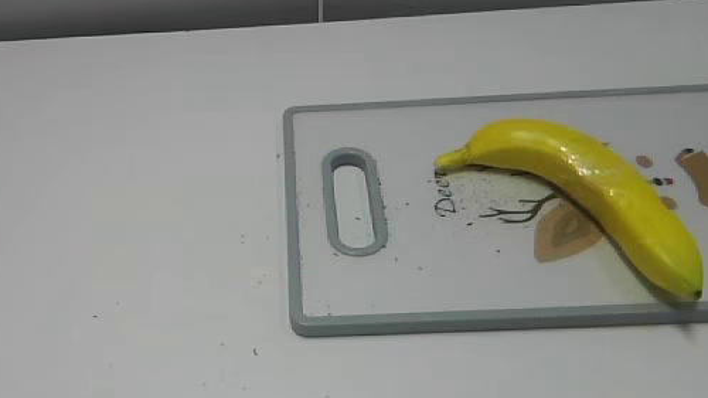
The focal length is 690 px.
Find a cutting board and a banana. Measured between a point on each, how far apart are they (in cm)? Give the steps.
Cutting board: pixel (476, 248), depth ≈ 44.9 cm
Banana: pixel (554, 152), depth ≈ 46.4 cm
Gap across the image ≈ 8.5 cm
Depth gap = 46.4 − 44.9 = 1.5 cm
Distance = √(gap across the image² + depth gap²) = √(8.5² + 1.5²) = 8.6 cm
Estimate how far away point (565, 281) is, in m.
0.428
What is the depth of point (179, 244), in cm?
47.2
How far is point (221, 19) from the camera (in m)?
0.684
